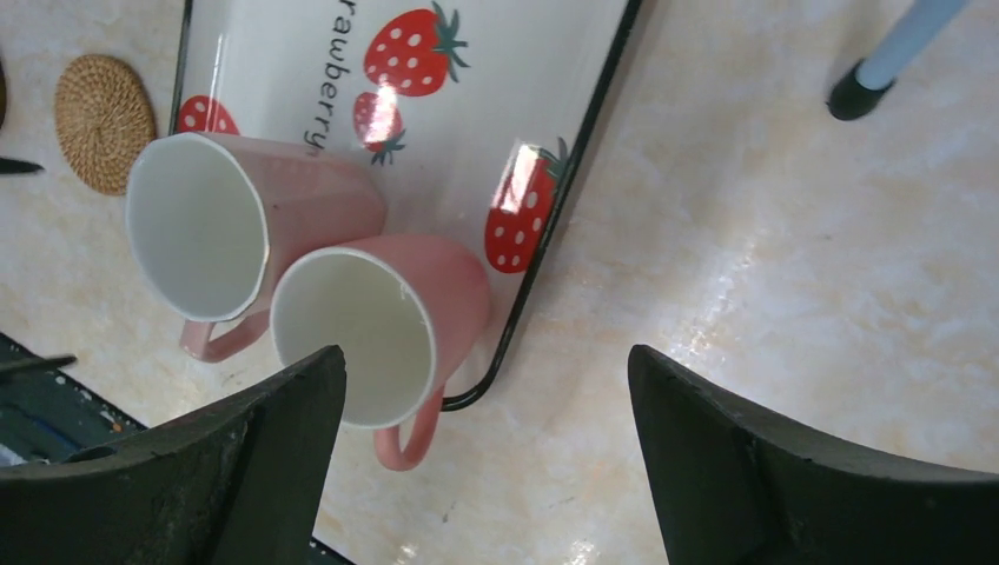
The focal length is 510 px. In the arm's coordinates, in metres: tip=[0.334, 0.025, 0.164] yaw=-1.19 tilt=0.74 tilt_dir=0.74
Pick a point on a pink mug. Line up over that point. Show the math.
Pink mug: pixel (213, 259)
Spot straight below the gripper: (571, 276)
Offset right in the image ≈ -0.152 m
Offset up in the image ≈ 0.016 m
Image right, in the arm's axes = (cos(yaw), sin(yaw)) = (cos(-1.19), sin(-1.19)) = (0.372, -0.928)
Image up, in the arm's axes = (-sin(yaw), cos(yaw)) = (0.928, 0.372)
Move = offset right × image right + offset up × image up = -0.152 × (0.372, -0.928) + 0.016 × (0.928, 0.372) = (-0.042, 0.147) m
New position = tip + move = (0.334, 0.025) + (-0.042, 0.147) = (0.292, 0.172) m
Distance to move = √((-0.042)² + 0.147²) = 0.153 m
Lined up already (within 0.02 m)? 0.153 ≥ 0.02, so no
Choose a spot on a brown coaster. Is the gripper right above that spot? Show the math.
Brown coaster: pixel (105, 124)
Spot straight below the gripper: (571, 276)
Offset right in the image ≈ -0.345 m
Offset up in the image ≈ 0.095 m
Image right, in the arm's axes = (cos(yaw), sin(yaw)) = (cos(-1.19), sin(-1.19)) = (0.372, -0.928)
Image up, in the arm's axes = (-sin(yaw), cos(yaw)) = (0.928, 0.372)
Move = offset right × image right + offset up × image up = -0.345 × (0.372, -0.928) + 0.095 × (0.928, 0.372) = (-0.040, 0.355) m
New position = tip + move = (0.334, 0.025) + (-0.040, 0.355) = (0.294, 0.380) m
Distance to move = √((-0.040)² + 0.355²) = 0.357 m
Lined up (within 0.02 m)? 0.357 ≥ 0.02, so no
